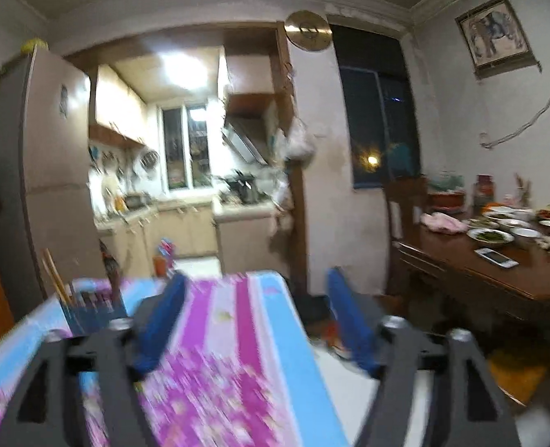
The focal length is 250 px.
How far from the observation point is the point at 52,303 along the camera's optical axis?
1.775 feet

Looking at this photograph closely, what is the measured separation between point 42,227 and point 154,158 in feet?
9.263

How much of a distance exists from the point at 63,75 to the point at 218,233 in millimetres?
1507

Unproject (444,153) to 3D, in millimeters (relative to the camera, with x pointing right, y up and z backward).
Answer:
(1498, 583, -1765)

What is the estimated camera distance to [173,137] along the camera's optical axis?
3.418 meters

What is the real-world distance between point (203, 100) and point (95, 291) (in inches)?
144.74

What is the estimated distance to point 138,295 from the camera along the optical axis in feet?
2.192

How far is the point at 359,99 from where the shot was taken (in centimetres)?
166.2

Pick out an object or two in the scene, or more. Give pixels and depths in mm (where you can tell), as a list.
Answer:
- holder (93, 309): 326 mm
- wooden dining table (499, 272)
- lit kitchen (182, 170): 3550 mm

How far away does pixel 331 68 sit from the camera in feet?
4.922

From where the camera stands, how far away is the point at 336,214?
1.673 m

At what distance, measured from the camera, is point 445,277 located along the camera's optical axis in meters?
0.723

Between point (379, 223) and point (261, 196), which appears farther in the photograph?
point (261, 196)

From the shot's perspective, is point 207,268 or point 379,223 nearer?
point 379,223

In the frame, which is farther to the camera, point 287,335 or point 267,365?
point 287,335

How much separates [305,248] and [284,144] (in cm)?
70.0

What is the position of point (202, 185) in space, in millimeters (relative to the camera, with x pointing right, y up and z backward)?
(-1093, 567, -3662)

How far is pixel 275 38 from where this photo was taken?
1426 mm
